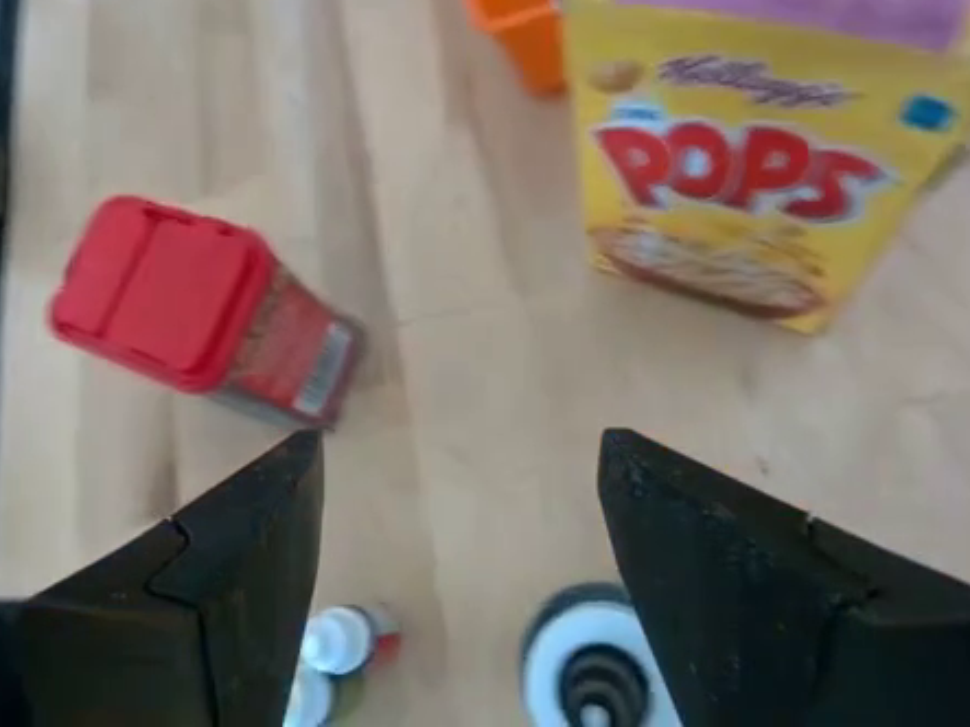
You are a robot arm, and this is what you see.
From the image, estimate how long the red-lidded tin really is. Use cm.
Best guess, 9 cm.

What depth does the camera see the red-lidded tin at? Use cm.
Depth: 19 cm.

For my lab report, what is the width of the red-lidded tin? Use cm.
Approximately 5 cm.

